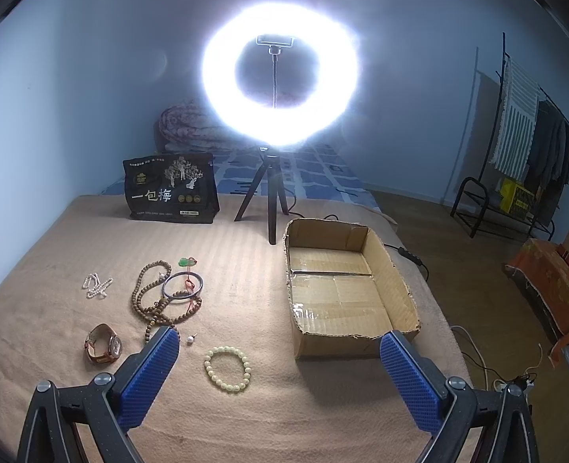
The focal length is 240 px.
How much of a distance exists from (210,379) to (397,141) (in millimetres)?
1947

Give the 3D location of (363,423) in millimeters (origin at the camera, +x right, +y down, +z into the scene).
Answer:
(95, 220, 208)

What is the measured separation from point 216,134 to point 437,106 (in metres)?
1.667

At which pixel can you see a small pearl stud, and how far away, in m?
(189,340), 0.283 m

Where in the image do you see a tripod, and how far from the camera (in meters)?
(272, 204), 0.505 meters

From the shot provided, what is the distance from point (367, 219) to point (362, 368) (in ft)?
1.504

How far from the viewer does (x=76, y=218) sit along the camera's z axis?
1.701 feet

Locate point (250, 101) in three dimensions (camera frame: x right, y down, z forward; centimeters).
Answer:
(-6.3, -25.4, 42.3)

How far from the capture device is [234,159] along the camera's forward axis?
107.0 cm

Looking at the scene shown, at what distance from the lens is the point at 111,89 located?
2.150 feet

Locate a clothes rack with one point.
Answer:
(501, 91)

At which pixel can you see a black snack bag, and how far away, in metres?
[173, 192], 0.528 metres

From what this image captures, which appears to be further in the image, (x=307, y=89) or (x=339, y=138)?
(x=339, y=138)

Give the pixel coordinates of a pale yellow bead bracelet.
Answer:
(228, 369)

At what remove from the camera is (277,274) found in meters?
0.422

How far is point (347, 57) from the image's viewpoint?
0.345 m

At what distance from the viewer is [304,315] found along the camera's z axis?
0.340 metres

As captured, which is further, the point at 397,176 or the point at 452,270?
the point at 397,176

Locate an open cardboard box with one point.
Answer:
(339, 287)

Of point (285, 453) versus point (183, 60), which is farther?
point (183, 60)

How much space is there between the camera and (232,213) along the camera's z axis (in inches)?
23.46

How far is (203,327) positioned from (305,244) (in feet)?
0.851

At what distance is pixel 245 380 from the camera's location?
248 mm
